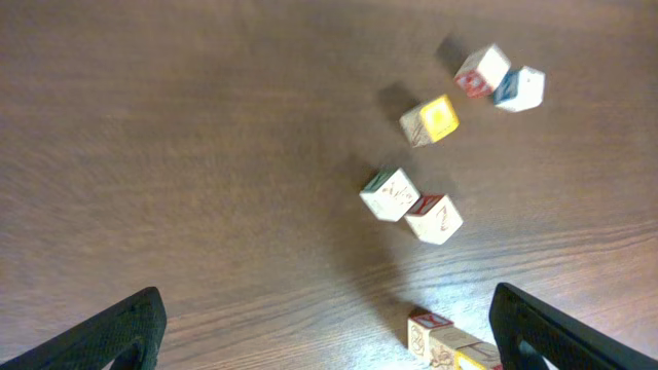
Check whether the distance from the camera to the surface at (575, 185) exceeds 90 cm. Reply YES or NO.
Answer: NO
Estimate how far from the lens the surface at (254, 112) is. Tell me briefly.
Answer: Looks like 25.6 cm.
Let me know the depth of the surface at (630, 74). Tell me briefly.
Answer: About 43.6 cm from the camera.
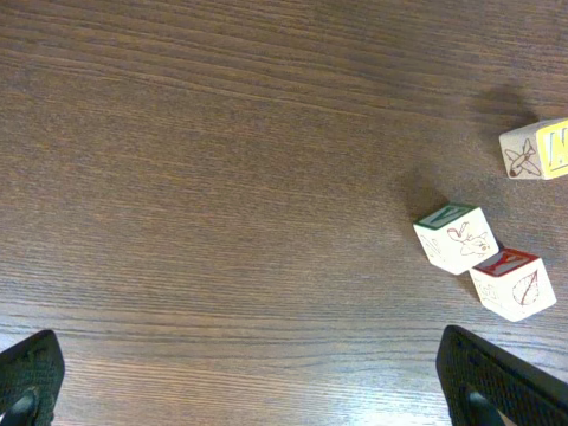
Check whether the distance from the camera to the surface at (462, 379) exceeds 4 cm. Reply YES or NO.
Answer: YES
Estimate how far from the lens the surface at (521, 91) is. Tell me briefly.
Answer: Looks like 25.7 cm.
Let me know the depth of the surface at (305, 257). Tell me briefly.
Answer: About 24.8 cm from the camera.
